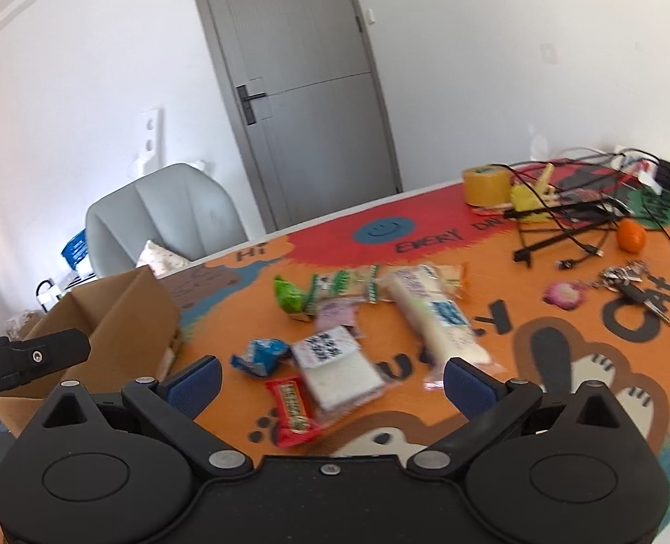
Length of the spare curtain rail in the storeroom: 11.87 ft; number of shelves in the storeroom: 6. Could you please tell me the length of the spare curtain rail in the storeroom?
The spare curtain rail in the storeroom is 11.87 ft long.

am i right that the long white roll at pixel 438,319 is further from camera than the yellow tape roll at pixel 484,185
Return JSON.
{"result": false}

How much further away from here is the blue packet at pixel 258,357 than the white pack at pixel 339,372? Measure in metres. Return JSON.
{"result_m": 0.04}

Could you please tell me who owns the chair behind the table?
Can't tell from the photo.

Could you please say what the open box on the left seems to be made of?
It seems to be made of brown cardboard.

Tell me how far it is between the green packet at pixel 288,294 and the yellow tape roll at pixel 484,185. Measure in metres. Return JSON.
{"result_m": 0.35}

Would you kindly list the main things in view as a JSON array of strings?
["door", "chair", "painted table", "open box", "small wrapped packets", "roll of tape", "tangled cables", "keys", "small orange round object", "robot gripper"]

